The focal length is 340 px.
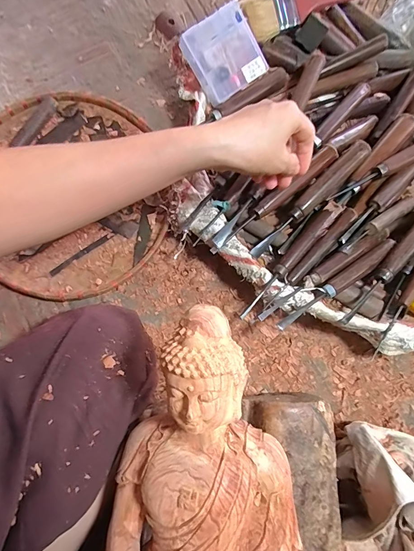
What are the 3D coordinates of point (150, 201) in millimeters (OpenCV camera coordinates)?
(-82, -103, 484)

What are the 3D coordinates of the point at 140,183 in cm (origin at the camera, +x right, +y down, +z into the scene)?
(-5.4, -7.3, 27.7)

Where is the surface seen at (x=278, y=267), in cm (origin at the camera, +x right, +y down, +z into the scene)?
(8.1, -0.8, 39.4)

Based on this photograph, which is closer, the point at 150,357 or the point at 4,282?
the point at 150,357

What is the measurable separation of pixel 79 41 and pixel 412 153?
1.723 ft

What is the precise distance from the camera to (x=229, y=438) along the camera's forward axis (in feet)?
0.851

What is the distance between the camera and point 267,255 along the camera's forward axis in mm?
423

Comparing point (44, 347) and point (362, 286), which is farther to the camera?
point (362, 286)

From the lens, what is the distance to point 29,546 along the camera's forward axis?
27.3cm

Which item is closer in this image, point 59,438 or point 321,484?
point 59,438

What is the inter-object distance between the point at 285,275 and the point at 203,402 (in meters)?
0.204

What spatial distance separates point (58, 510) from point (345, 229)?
1.335 feet

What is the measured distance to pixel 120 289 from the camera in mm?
454

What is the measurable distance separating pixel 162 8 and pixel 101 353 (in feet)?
1.853

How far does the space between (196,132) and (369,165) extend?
0.263 m

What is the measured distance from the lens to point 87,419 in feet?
0.940

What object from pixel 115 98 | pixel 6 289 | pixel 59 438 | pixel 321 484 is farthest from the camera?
pixel 115 98

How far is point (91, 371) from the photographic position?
0.307m

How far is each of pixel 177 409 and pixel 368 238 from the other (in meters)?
0.312

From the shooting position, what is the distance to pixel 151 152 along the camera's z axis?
264 millimetres

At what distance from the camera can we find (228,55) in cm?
46.7

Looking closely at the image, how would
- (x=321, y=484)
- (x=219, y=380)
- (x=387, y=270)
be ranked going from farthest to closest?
(x=387, y=270) → (x=321, y=484) → (x=219, y=380)

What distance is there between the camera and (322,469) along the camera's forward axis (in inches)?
12.40
